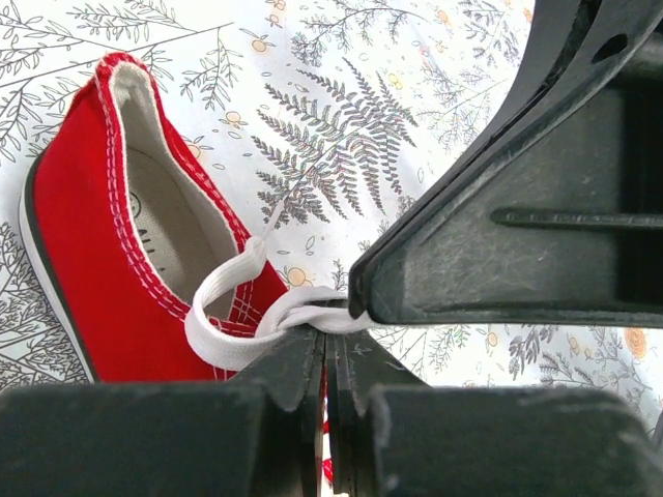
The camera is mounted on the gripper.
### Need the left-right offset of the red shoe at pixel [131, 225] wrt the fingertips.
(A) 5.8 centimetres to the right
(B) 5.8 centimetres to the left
(B)

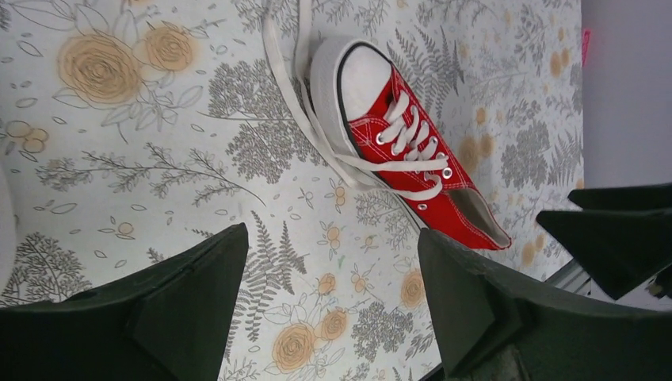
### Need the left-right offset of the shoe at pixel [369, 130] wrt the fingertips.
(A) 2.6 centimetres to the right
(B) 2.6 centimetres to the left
(A)

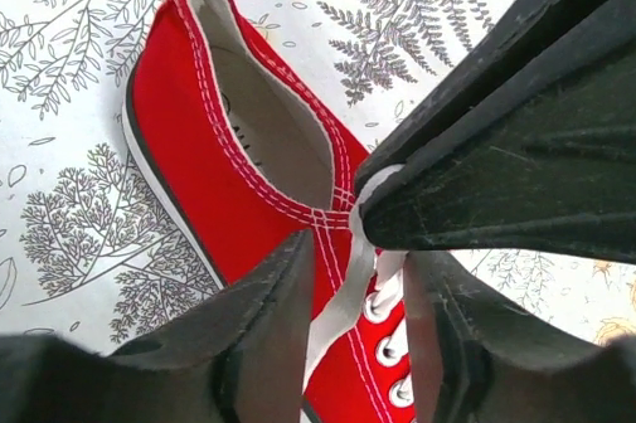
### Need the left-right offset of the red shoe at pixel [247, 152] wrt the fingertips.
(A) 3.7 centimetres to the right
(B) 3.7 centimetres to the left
(B)

